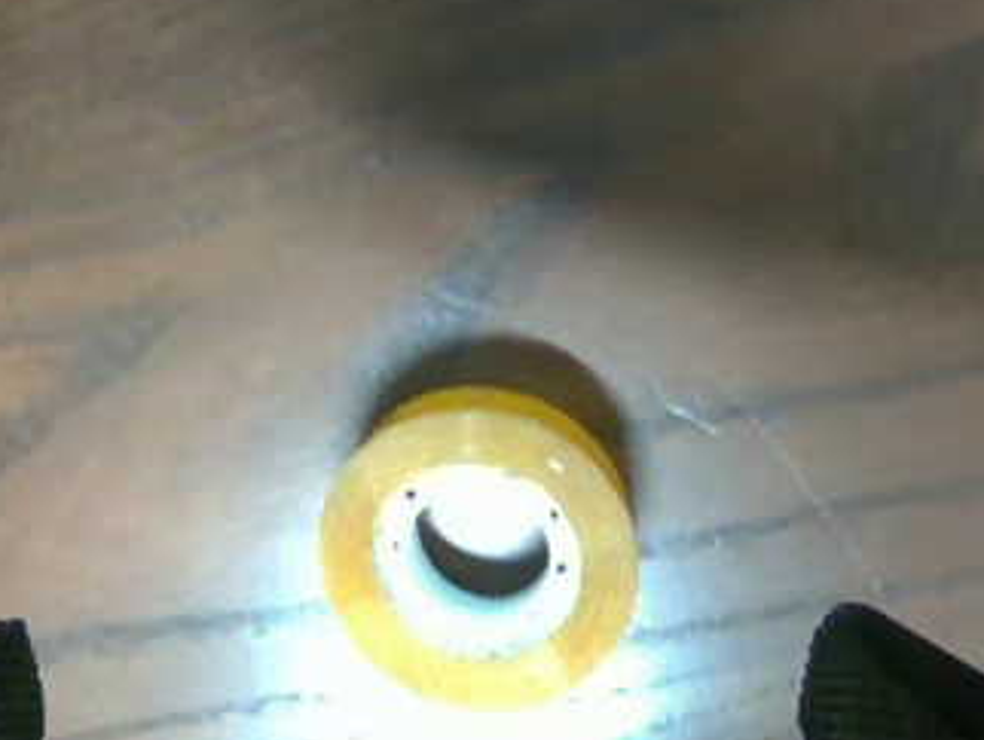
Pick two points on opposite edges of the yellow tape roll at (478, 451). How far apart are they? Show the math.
True span ≈ 5.4 cm
Edge pixels: (322, 548), (634, 548)
Span in pixels = 634 - 322 = 312 px
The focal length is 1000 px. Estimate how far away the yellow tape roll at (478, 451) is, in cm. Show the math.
Distance = focal length × true span / span in pixels = 1000 × 5.4 / 312 = 17.3 cm
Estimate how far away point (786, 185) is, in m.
0.172
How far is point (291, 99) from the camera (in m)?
0.185
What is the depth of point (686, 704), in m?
0.187
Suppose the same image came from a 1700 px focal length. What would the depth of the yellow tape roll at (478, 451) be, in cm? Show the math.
Distance = focal length × true span / span in pixels = 1700 × 5.4 / 312 = 29.4 cm
